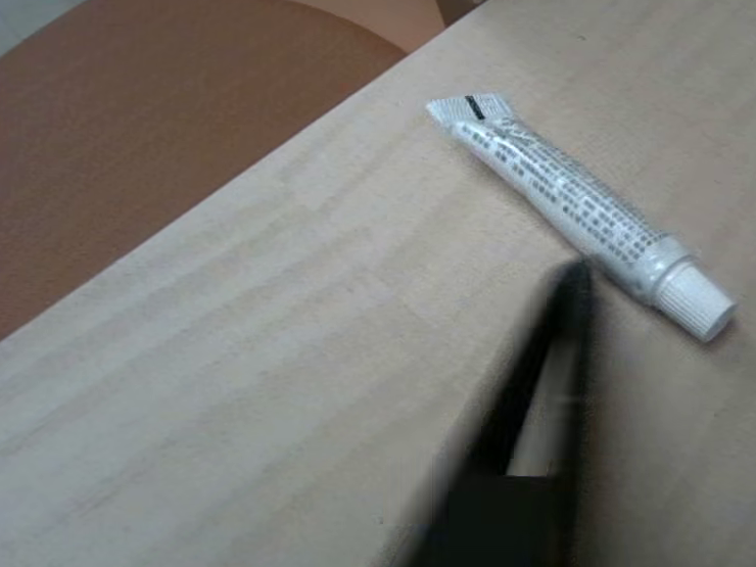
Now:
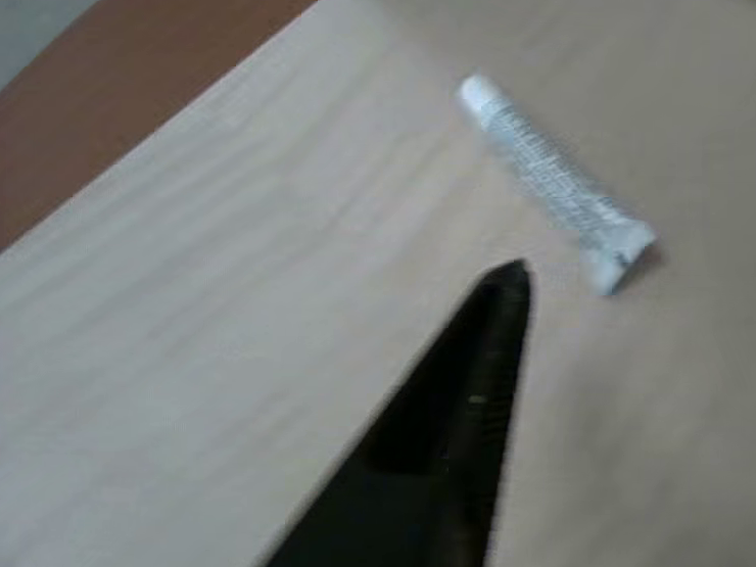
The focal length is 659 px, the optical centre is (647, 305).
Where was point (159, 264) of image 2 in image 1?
[202, 414]
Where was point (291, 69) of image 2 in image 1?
[398, 126]
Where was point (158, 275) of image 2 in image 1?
[201, 432]
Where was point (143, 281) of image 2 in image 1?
[176, 441]
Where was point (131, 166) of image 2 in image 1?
[158, 250]
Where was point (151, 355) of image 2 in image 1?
out of view
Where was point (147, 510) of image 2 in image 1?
out of view
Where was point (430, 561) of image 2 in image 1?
on the gripper
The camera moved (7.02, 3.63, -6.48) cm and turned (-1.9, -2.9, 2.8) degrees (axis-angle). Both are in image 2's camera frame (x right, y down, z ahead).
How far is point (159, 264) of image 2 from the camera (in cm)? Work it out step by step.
In image 1: (202, 414)
Lens distortion: small
Corrected for the turn = (202, 414) rotated by (1.9, 2.9, -2.8) degrees = (256, 409)
Disparity in y = 409 - 264 = 145 px
Pixels from centre = 409 - 305 = 104 px
Depth = (focal length * move down - pixels from centre * move ahead) / disparity = (659 * 3.63 - 104 * (-6.48)) / 145 = (2392.17 - (-673.92)) / 145 = 3066.09 / 145 = 21.1 cm
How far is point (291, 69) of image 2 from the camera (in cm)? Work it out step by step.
In image 1: (398, 126)
Lens distortion: small
Corrected for the turn = (398, 126) rotated by (1.9, 2.9, -2.8) degrees = (424, 117)
Disparity in x = 424 - 291 = 133 px
Pixels from centre = 424 - 647 = -223 px
Depth = (focal length * move right - pixels from centre * move ahead) / disparity = (659 * 7.02 - (-223) * (-6.48)) / 133 = (4626.18 - 1445.04) / 133 = 3181.14 / 133 = 23.9 cm
